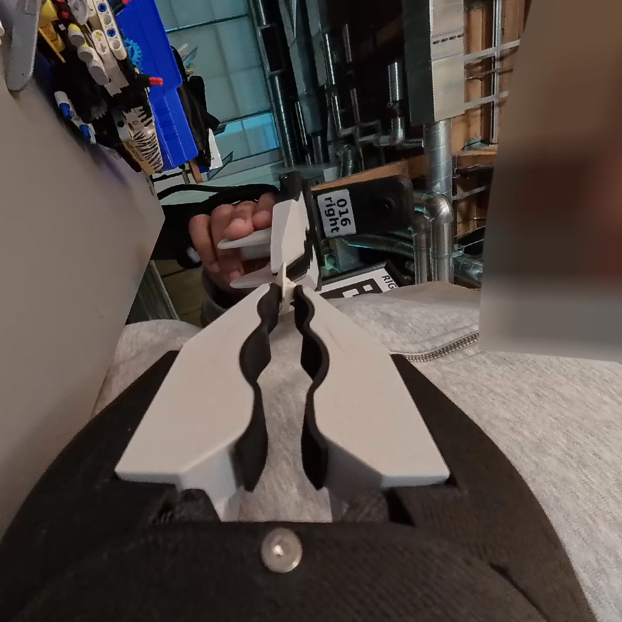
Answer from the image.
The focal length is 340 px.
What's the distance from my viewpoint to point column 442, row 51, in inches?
Approx. 97.4 inches
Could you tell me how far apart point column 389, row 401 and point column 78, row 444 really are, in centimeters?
Approx. 6.7 centimeters
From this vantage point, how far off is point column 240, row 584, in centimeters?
Approx. 4.5 centimeters
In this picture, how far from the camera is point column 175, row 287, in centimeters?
Approx. 455.0 centimeters
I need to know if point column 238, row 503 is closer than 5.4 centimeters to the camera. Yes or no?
No
